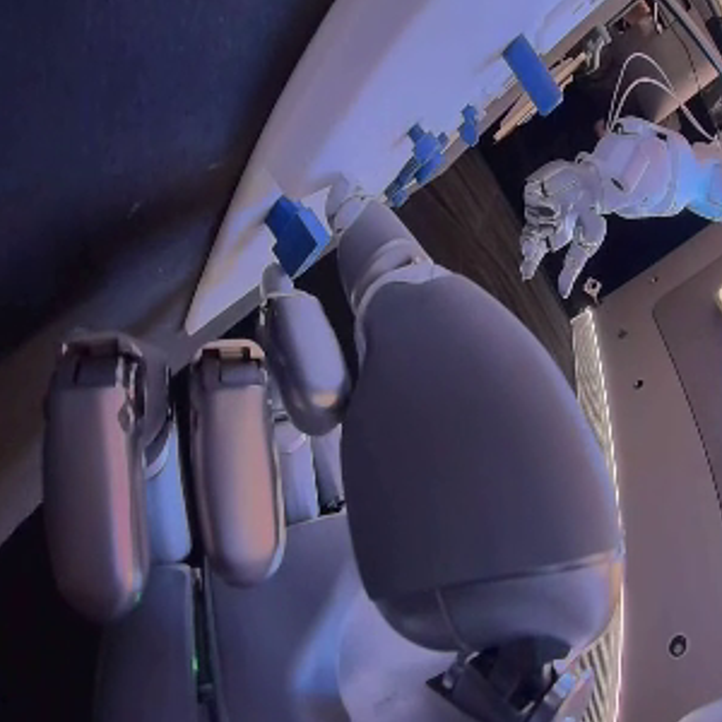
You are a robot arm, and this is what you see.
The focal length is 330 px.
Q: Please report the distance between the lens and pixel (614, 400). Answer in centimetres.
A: Looks like 184.4 cm.
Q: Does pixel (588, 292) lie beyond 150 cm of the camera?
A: Yes
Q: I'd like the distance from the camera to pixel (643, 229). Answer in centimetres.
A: 222.4 cm, roughly.
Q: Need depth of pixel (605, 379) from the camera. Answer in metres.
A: Roughly 2.050 m from the viewpoint.
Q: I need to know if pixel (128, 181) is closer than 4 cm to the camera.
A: No
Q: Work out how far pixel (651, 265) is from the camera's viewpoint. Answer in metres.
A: Depth: 2.322 m.
